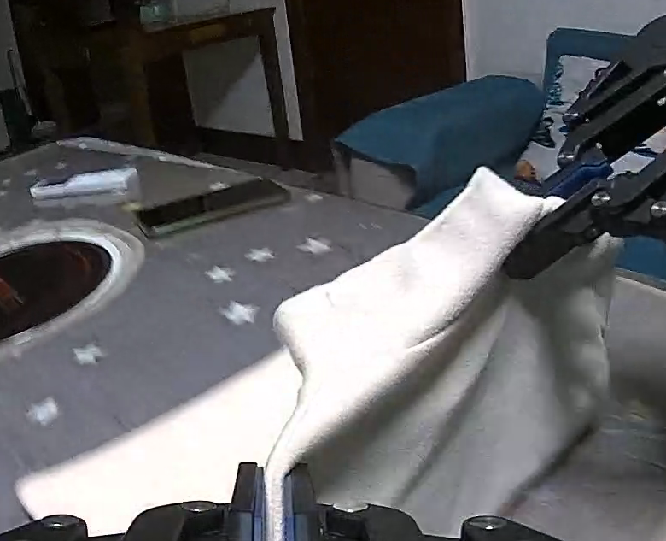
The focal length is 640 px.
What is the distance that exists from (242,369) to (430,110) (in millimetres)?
1230

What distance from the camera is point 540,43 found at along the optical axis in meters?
1.882

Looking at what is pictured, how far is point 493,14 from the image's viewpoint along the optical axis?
1.962 m

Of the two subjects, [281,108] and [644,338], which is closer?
[644,338]

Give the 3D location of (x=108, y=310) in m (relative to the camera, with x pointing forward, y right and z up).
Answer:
(0.506, -0.187, -0.032)

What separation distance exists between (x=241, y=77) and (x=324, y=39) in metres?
0.536

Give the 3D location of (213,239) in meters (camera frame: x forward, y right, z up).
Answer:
(0.619, -0.118, 0.031)

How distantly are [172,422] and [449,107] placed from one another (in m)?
1.335

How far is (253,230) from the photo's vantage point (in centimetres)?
62.7

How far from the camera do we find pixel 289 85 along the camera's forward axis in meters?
2.774

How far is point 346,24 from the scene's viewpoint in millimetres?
2508

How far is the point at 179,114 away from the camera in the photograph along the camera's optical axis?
11.130 ft

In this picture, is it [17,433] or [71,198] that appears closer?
[17,433]

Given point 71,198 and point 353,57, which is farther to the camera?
point 353,57

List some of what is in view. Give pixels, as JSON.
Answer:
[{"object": "cream garment", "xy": [448, 372]}]

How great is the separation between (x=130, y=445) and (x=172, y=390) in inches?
2.42

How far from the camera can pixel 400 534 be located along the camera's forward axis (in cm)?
9.5

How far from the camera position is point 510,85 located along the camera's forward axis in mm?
1690
